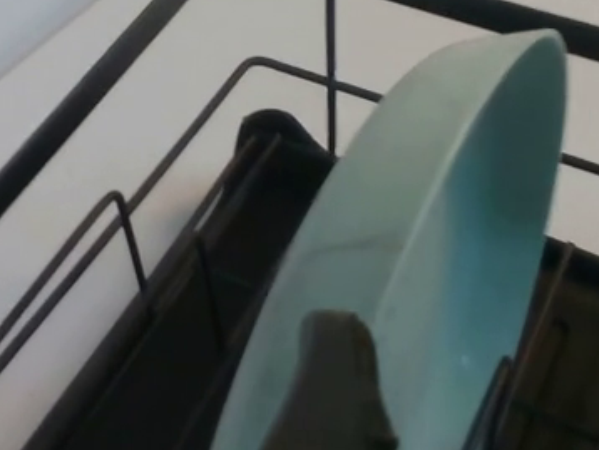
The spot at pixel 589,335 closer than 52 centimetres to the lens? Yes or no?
Yes
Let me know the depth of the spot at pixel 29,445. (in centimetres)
43
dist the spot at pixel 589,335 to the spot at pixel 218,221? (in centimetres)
18
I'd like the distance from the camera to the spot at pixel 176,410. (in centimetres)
43
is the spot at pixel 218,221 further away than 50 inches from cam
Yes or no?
No
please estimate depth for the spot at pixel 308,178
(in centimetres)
50
